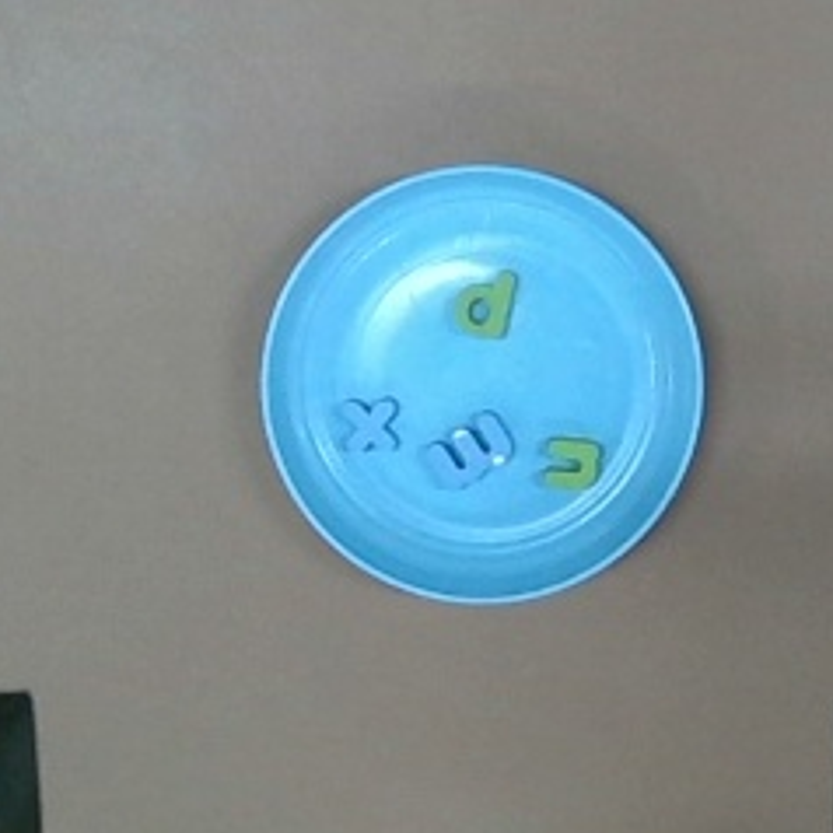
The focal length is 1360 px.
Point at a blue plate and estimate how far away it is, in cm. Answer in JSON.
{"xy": [386, 299], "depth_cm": 63.1}
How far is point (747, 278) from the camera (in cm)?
63.5
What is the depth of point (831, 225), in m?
0.63
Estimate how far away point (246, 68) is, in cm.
62.9
